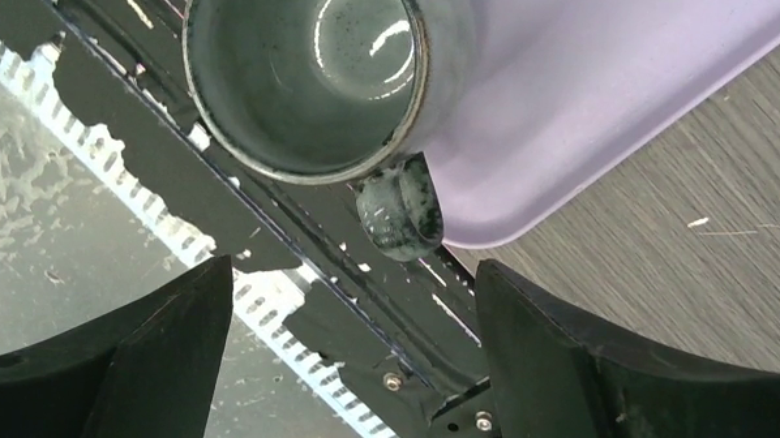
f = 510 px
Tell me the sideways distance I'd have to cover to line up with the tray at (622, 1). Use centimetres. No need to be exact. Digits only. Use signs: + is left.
-10
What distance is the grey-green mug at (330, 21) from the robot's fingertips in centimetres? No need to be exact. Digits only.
13
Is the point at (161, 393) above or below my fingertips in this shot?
below
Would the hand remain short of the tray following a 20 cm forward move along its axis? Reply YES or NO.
NO
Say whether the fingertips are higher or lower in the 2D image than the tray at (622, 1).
lower
